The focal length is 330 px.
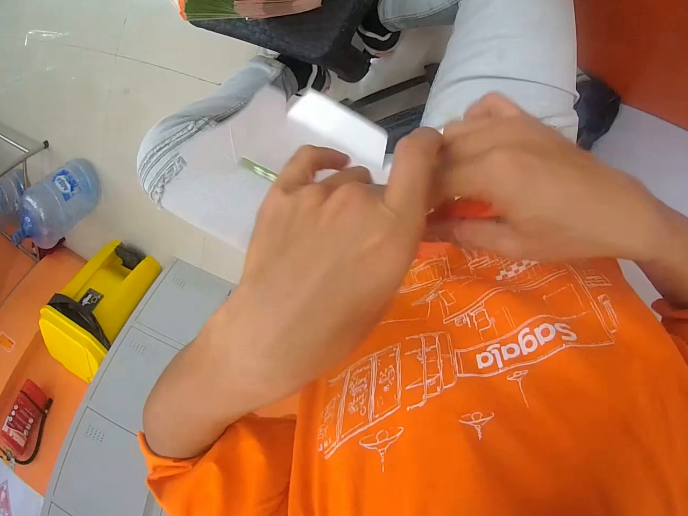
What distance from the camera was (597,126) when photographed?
750 millimetres

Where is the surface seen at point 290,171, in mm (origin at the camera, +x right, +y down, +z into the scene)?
(-29, -46, 171)

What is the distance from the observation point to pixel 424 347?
0.237 meters

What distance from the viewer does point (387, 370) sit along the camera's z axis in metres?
0.233

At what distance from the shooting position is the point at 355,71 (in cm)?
76.8

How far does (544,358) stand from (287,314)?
15.8cm

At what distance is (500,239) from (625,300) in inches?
4.70

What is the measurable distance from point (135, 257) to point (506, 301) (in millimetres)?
1477

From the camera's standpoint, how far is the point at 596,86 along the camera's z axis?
2.287 feet

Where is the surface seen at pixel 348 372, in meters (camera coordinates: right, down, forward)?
(0.002, 0.092, 0.255)

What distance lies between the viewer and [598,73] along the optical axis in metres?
0.662

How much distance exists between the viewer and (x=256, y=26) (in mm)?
408

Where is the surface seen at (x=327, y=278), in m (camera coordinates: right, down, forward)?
(-0.007, 0.009, 0.143)

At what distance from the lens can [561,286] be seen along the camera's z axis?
20.9 cm

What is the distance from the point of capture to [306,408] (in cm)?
25.9

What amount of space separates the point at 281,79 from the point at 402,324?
20.18 inches
